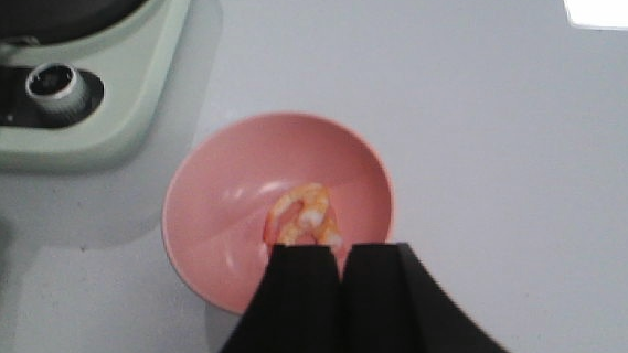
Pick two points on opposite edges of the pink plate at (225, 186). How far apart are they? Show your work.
Physical span: about 13.5 cm
Edges: (168, 252), (372, 151)
Span in the image = sqrt((372 - 168)^2 + (252 - 151)^2) = 228 px
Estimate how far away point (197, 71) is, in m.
0.456
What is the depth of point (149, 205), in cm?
38.5
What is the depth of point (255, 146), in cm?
36.2
